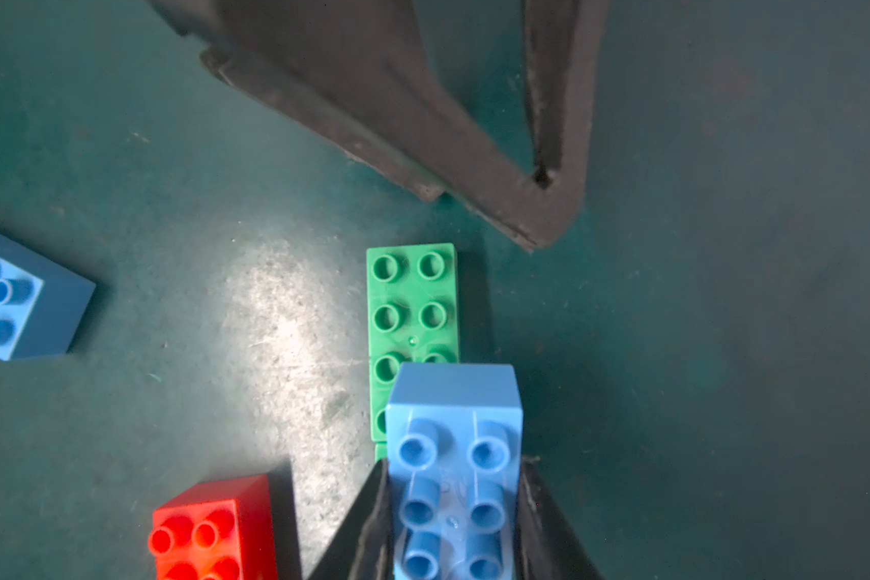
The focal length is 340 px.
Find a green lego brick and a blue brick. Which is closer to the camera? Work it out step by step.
Green lego brick: at (414, 332), depth ≈ 12.3 cm
Blue brick: at (455, 406), depth ≈ 7.8 cm
Depths: 7.8 < 12.3
Answer: blue brick
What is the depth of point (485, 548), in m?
0.077
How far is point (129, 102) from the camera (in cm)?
16.1
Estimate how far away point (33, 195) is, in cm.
16.1
